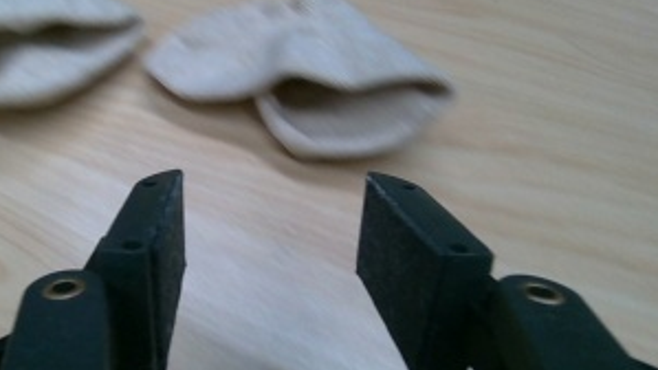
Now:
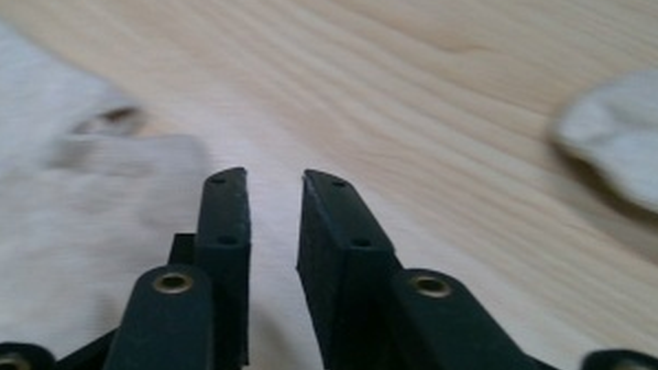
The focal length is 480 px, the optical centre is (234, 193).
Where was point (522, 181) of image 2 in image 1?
[120, 101]
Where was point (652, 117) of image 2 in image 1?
[208, 40]
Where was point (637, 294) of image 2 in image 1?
[191, 158]
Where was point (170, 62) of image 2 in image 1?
out of view
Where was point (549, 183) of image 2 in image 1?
[141, 99]
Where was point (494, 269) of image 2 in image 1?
[84, 163]
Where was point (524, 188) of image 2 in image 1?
[122, 106]
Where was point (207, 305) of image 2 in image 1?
on the gripper
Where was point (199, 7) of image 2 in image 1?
out of view
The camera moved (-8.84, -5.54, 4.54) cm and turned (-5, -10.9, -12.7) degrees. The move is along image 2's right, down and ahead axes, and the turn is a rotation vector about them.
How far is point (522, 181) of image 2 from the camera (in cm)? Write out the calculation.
In image 1: (120, 101)
Lens distortion: small
Corrected for the turn = (120, 101) rotated by (5, 10.9, 12.7) degrees = (239, 47)
Shift in x = 239 - 522 = -283 px
Pixels from centre = 239 - 234 = 5 px
Depth = (focal length · move right - pixels from centre · move ahead) / shift = (480 · (-8.84) - 5 · 4.54) / (-283) = (-4243.2 - 22.7) / (-283) = -4265.9 / (-283) = 15.1 cm
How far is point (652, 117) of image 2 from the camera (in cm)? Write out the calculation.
In image 1: (208, 40)
Lens distortion: small
Corrected for the turn = (208, 40) rotated by (5, 10.9, 12.7) degrees = (341, -2)
Shift in x = 341 - 652 = -311 px
Pixels from centre = 341 - 234 = 107 px
Depth = (focal length · move right - pixels from centre · move ahead) / shift = (480 · (-8.84) - 107 · 4.54) / (-311) = (-4243.2 - 485.78) / (-311) = -4728.98 / (-311) = 15.2 cm
